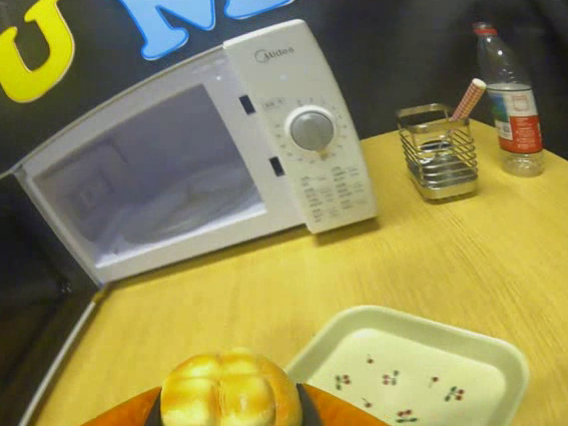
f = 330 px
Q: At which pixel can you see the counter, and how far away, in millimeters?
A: (486, 259), 241 mm
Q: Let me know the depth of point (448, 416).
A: I'd say 136 mm.
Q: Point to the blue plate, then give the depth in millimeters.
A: There isn't a blue plate in this view.
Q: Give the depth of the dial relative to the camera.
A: Maybe 274 mm.
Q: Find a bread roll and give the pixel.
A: (231, 421)
